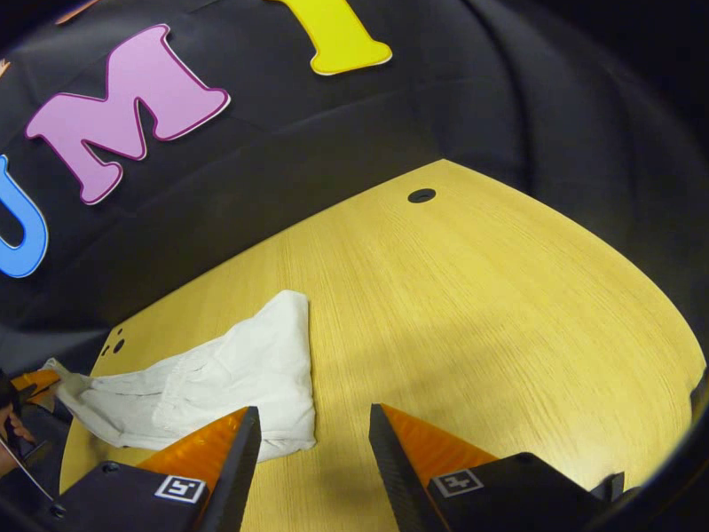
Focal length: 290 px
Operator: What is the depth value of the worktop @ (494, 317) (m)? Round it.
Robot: ~0.27 meters
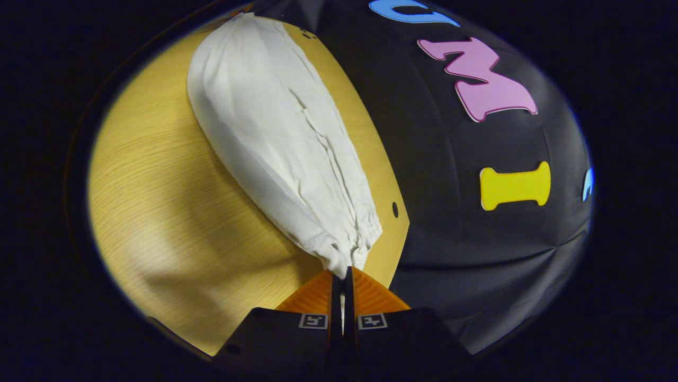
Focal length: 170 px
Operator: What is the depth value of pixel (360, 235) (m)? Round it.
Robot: ~0.28 meters
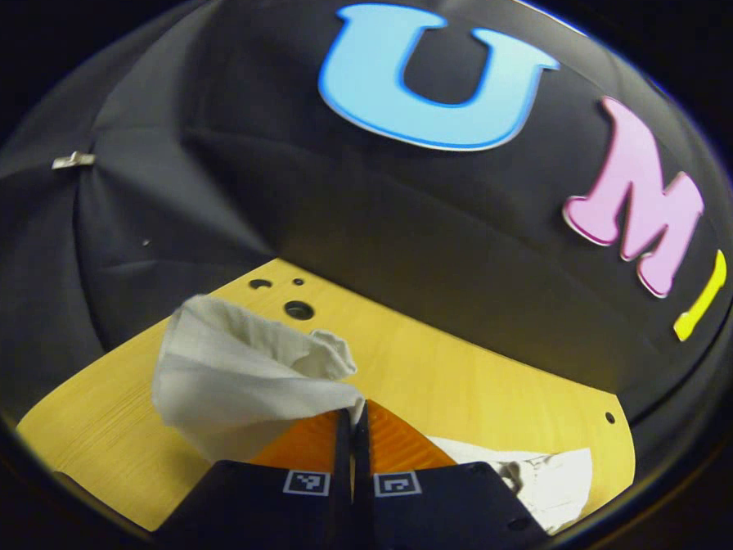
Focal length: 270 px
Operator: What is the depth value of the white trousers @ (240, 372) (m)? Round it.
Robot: ~0.12 meters
